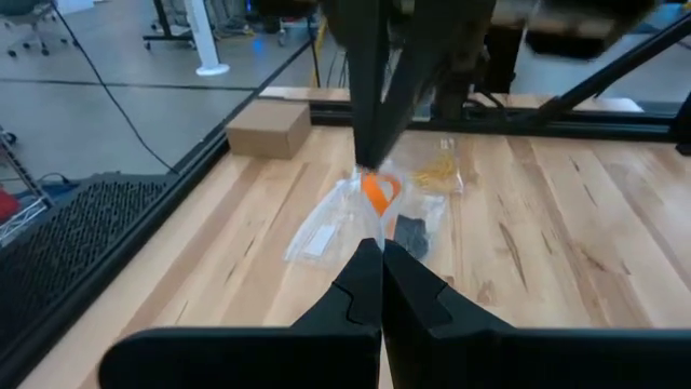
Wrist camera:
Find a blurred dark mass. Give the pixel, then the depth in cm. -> <433, 43>, 13.9 cm
